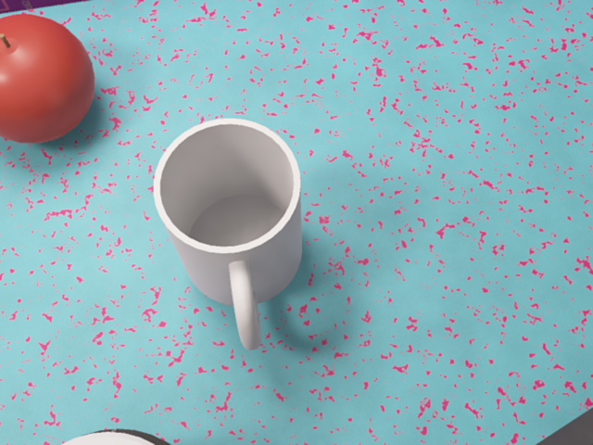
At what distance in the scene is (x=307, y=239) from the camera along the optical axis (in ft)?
1.562

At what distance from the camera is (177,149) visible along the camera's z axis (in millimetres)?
397

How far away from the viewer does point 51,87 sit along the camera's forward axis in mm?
449

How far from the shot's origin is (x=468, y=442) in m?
0.432

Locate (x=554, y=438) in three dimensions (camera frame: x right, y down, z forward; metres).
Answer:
(0.126, 0.105, 0.387)

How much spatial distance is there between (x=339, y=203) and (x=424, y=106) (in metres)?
0.087

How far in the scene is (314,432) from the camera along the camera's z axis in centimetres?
43.5

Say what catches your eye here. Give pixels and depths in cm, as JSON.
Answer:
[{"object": "mug", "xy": [233, 208], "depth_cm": 48.0}]

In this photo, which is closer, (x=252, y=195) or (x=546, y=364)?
(x=546, y=364)

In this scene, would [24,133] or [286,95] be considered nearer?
[24,133]

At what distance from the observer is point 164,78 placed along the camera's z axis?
20.39 inches

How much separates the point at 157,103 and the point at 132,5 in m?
0.079

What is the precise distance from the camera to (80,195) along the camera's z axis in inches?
19.25

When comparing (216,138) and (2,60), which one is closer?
(216,138)

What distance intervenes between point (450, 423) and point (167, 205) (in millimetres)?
194

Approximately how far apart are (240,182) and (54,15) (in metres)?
0.189

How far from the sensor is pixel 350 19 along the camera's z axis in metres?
0.532

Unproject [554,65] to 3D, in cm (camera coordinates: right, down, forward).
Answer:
(16.8, -10.2, 51.7)
